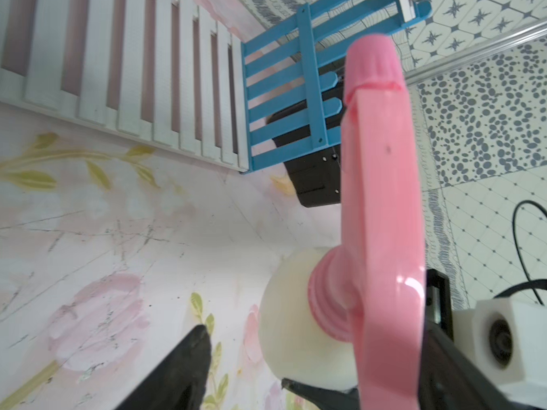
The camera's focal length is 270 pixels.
<question>What's the distance from my viewpoint to the spot at 380,305 in inches? Answer in JSON.</question>
<answer>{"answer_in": 2.3}</answer>
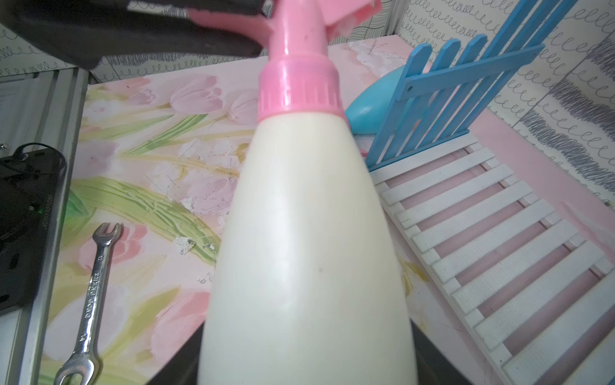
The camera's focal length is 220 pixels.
<question>What's the distance from my viewpoint to the spot at 374,154 in inches? Answer in JSON.</question>
<answer>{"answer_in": 11.0}</answer>
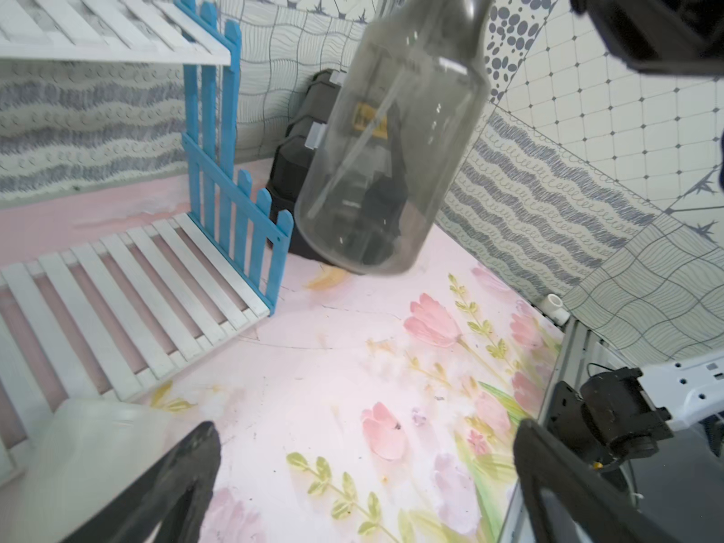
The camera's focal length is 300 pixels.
<question>What's the distance from my viewpoint to the spot at 395,99 in inches? Answer in JSON.</question>
<answer>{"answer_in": 5.1}</answer>
